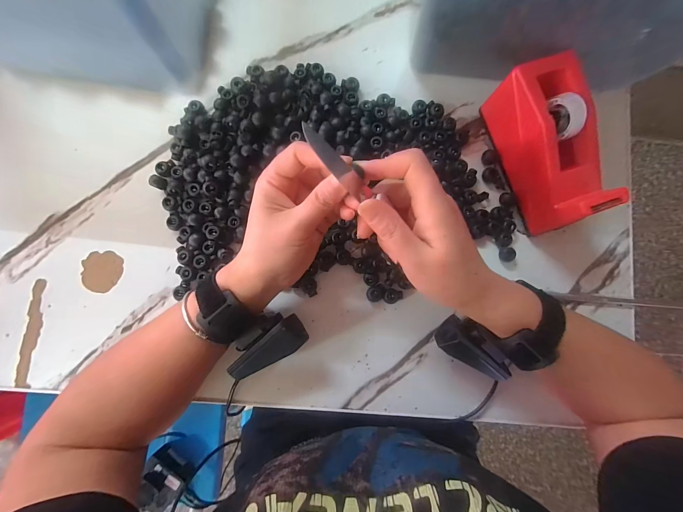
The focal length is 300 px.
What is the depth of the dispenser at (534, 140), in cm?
28.3
